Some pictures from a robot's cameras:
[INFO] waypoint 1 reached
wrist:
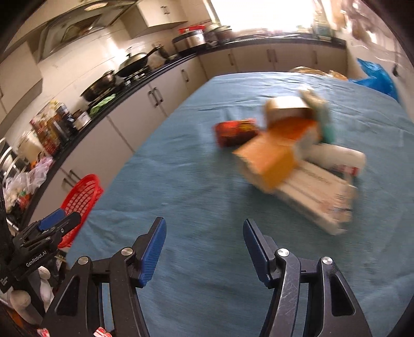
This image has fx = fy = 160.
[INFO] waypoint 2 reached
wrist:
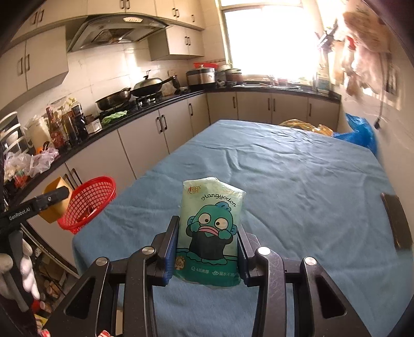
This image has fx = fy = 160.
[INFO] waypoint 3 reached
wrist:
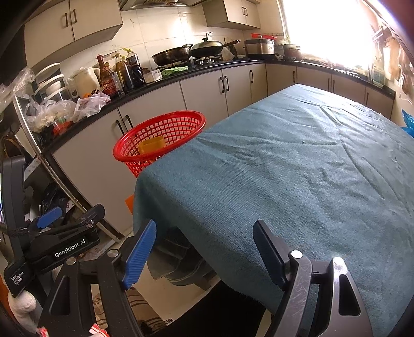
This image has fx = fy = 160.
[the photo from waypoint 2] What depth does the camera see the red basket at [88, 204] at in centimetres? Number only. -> 41.9
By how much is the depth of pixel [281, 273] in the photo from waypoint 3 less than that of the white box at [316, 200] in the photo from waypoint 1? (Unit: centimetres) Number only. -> 5.9
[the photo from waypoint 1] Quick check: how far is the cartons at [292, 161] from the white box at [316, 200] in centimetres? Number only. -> 4.6
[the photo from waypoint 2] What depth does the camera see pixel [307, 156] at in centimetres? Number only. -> 37.5
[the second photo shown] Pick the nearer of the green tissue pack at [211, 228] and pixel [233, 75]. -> green tissue pack at [211, 228]
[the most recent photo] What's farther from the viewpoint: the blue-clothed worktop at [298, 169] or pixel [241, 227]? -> blue-clothed worktop at [298, 169]
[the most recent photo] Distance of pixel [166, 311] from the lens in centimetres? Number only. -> 60.0
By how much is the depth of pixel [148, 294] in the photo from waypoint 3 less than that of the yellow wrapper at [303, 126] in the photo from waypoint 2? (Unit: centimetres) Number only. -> 13.5
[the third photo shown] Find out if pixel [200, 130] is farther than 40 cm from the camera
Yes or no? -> No
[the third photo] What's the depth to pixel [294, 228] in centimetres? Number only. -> 12.1
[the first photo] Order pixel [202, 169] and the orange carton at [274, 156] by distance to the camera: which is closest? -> orange carton at [274, 156]
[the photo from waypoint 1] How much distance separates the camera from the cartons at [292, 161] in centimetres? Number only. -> 14.2
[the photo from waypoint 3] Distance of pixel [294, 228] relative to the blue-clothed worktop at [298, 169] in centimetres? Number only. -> 8.4
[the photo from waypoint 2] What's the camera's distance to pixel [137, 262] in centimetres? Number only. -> 6.5
